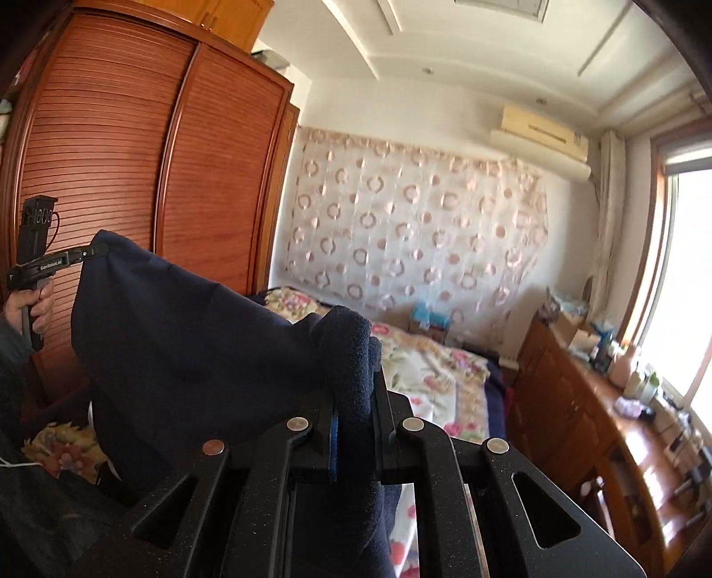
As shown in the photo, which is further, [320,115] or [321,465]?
[320,115]

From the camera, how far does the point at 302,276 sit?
2517 mm

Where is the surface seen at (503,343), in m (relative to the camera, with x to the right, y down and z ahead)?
(1.251, 0.331, 2.052)

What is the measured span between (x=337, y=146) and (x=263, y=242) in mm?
1167

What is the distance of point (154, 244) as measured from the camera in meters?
0.868

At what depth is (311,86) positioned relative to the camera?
78.77 inches

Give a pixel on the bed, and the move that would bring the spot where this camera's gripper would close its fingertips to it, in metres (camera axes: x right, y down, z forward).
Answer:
(427, 368), offset (0.371, 0.294, 1.204)

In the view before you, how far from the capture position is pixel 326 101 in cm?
200.9

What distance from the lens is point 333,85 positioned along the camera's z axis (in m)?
1.940

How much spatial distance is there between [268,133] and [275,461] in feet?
5.251

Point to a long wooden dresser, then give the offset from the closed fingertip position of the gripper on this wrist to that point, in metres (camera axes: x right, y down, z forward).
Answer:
(573,400), offset (1.129, 0.465, 0.884)

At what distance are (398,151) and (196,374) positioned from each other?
2.255 m

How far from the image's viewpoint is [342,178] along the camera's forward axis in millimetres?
2148

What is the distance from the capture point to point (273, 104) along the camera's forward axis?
46.12 inches

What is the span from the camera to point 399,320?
2312mm

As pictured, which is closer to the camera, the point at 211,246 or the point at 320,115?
the point at 211,246

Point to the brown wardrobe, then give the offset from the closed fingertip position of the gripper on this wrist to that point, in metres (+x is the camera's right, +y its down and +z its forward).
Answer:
(133, 177), offset (-0.809, -0.497, 0.551)

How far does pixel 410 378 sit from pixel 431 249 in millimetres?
1204

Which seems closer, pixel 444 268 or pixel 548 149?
pixel 548 149

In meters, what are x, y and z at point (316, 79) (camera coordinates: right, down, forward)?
(-0.364, -2.142, 1.960)
